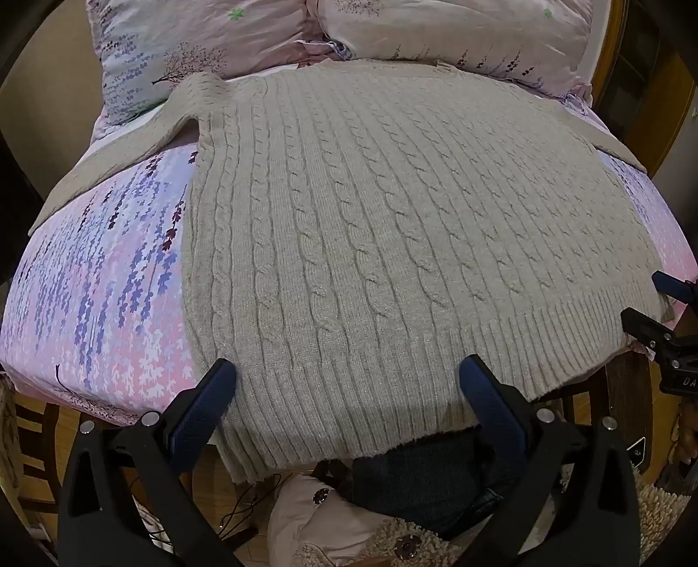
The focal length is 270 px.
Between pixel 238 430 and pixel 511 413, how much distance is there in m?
0.107

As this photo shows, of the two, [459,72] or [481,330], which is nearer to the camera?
[481,330]

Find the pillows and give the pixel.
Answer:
(196,48)

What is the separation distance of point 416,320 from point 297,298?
58 millimetres

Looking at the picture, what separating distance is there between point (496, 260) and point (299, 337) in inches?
4.61

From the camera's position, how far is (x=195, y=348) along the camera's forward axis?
0.377 ft

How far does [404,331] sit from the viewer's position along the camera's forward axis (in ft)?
0.397

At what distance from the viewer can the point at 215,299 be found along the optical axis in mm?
128

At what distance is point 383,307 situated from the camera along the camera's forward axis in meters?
0.127

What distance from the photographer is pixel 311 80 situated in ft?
0.900

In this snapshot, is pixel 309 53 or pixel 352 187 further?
pixel 309 53

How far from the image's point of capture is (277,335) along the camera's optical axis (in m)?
0.120

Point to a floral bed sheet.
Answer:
(109,305)

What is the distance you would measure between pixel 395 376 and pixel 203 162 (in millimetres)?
208

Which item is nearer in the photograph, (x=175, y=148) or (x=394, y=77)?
(x=175, y=148)

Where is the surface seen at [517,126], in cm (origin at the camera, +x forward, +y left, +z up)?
(22.9, -20.0, 18.5)

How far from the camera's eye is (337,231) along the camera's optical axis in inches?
5.81

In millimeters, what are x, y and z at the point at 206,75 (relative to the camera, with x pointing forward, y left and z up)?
(237, 186, 275)

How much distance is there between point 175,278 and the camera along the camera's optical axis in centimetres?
13.8
